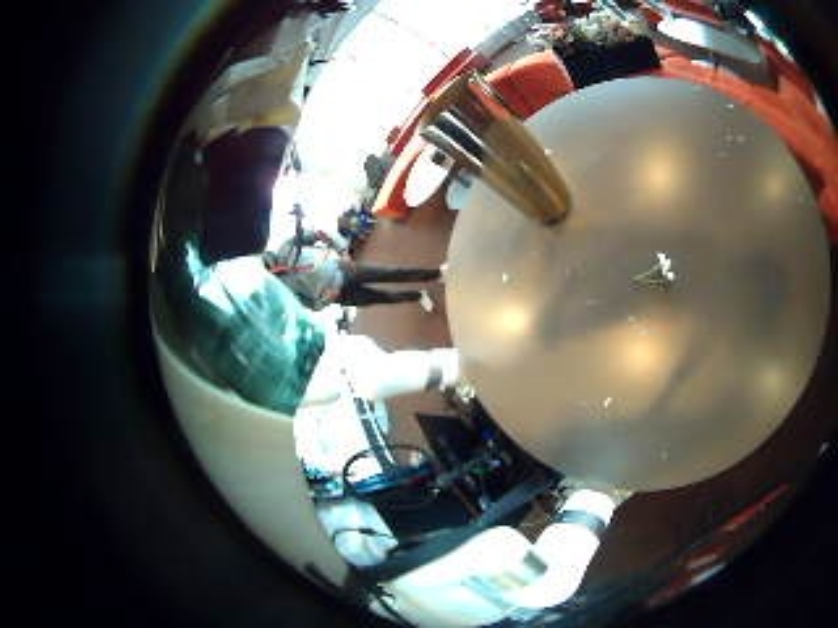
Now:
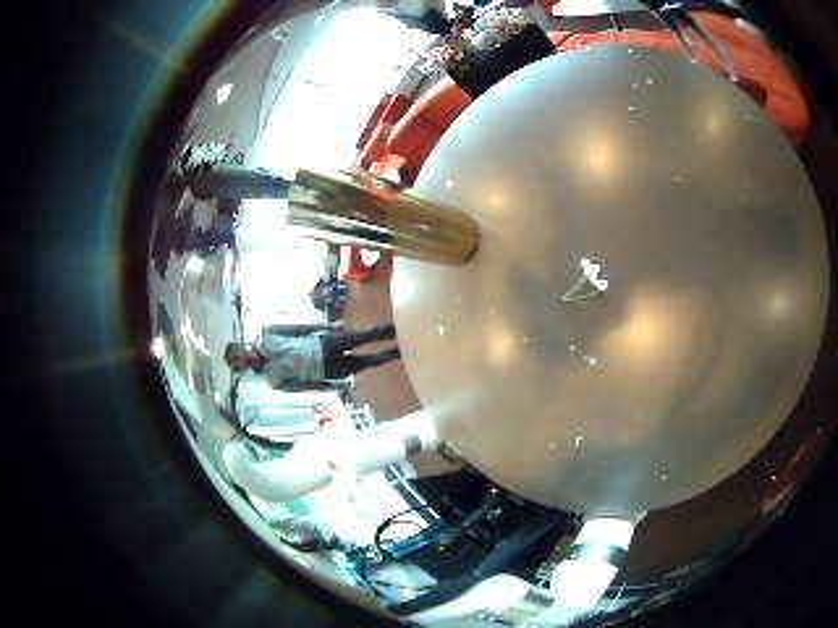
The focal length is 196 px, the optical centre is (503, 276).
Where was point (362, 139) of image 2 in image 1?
[430, 86]
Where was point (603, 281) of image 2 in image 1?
[672, 273]
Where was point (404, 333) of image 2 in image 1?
[458, 273]
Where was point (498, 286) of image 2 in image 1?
[576, 254]
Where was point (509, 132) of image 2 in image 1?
[615, 129]
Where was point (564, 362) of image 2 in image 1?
[618, 330]
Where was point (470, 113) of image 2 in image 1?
[575, 98]
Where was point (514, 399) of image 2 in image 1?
[560, 353]
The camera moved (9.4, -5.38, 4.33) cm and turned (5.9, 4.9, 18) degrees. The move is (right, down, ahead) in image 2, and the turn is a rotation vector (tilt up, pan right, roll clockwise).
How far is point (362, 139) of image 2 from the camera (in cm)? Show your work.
Match in image 1: (430, 86)
Lens distortion: too large to triangulate
Estimated depth ≈ 308.7 cm
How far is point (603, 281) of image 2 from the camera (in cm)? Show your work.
Match in image 1: (672, 273)
Lens distortion: too large to triangulate
Estimated depth ≈ 20.9 cm
